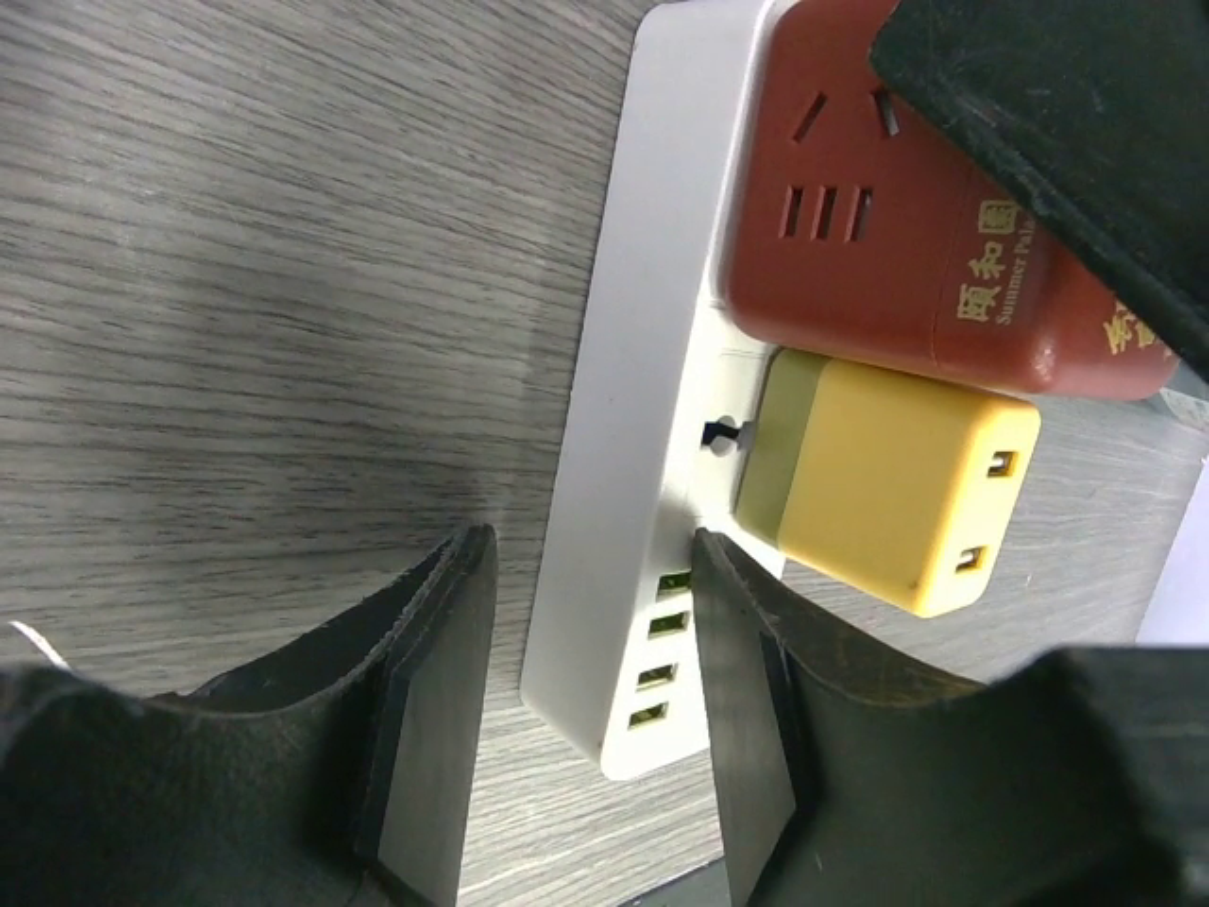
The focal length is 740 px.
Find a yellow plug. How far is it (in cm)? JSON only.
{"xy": [883, 477], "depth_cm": 12.9}
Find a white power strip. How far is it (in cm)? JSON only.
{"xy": [611, 675], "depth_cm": 15.0}
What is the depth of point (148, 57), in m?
0.096
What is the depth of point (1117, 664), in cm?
3.5
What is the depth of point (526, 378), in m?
0.150
